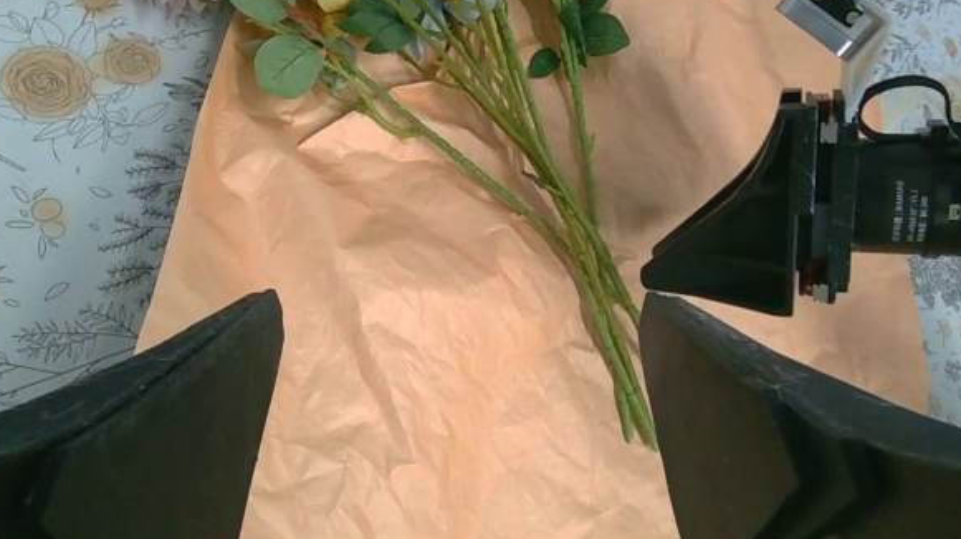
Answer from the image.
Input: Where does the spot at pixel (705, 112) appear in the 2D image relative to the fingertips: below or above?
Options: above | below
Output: above
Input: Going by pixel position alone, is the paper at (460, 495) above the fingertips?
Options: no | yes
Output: no
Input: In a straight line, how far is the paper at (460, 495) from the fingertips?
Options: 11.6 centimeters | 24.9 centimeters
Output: 24.9 centimeters
